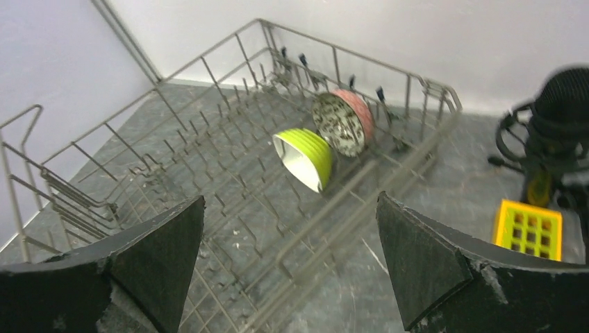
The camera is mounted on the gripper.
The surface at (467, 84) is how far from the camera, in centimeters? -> 54.1 centimeters
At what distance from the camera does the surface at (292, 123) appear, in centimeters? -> 64.7 centimeters
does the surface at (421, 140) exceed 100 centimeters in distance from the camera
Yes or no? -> no
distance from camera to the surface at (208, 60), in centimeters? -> 78.7 centimeters
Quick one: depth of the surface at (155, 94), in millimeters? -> 874 millimeters
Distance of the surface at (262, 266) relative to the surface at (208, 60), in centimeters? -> 56.8 centimeters
